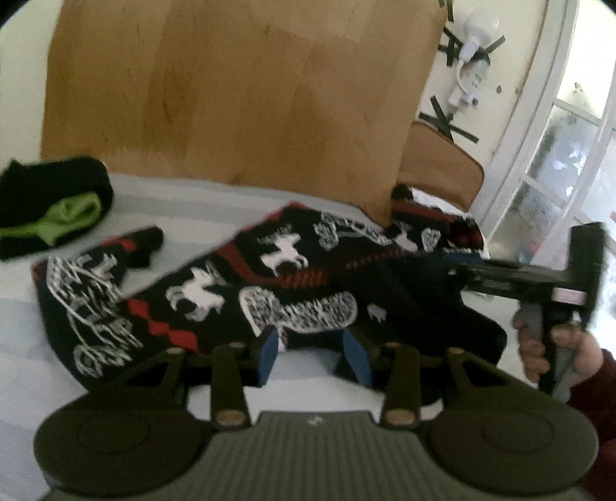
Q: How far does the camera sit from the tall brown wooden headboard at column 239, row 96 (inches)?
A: 17.2 in from the camera.
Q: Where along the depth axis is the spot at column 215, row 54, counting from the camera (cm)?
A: I'd estimate 37.3 cm.
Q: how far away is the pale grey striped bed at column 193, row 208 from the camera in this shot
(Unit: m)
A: 0.376 m.
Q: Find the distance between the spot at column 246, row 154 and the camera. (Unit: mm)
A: 510 mm.
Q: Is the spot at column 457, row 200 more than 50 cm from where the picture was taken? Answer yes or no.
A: yes
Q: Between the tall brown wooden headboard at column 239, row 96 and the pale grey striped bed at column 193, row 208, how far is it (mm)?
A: Best guess: 227 mm.
